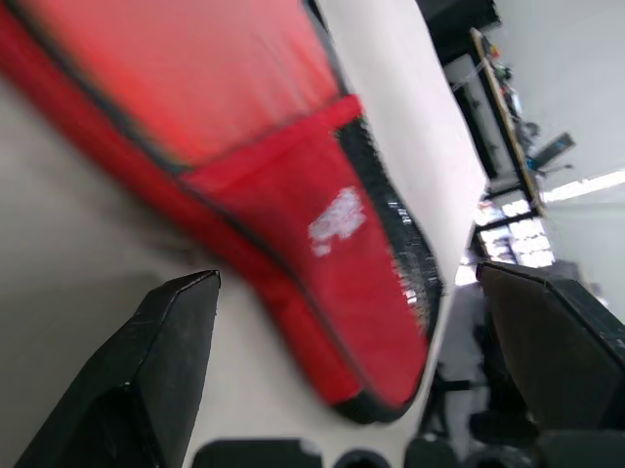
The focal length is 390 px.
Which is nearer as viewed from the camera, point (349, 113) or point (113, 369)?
point (113, 369)

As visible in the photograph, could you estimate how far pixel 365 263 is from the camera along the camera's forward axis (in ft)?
0.54

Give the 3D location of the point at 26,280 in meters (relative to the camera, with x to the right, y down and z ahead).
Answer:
(-0.063, 0.008, 0.081)

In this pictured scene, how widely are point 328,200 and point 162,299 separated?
0.09 metres

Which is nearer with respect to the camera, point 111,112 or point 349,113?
point 111,112

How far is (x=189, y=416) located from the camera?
0.07 meters

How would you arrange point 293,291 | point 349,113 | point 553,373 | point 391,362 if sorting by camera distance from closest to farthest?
point 553,373 < point 293,291 < point 391,362 < point 349,113

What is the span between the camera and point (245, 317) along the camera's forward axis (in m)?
0.13

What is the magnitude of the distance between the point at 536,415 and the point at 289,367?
8.4 centimetres

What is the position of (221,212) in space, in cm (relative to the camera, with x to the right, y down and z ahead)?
(-2.5, -0.8, 10.4)

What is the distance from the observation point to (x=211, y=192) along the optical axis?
0.338 feet

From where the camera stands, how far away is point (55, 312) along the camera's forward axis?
83 millimetres

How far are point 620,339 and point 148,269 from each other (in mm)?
104

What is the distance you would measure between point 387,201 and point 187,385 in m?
0.15

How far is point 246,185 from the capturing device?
4.49 inches

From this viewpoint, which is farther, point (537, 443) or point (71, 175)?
point (71, 175)

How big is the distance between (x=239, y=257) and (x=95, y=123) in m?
0.05

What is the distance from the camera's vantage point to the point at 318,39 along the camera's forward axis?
0.20 metres

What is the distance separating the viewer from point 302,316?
0.409ft

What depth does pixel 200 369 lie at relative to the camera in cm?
8.4

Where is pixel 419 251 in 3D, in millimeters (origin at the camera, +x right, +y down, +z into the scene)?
(61, 6, 223)

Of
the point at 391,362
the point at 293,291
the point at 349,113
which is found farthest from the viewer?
the point at 349,113
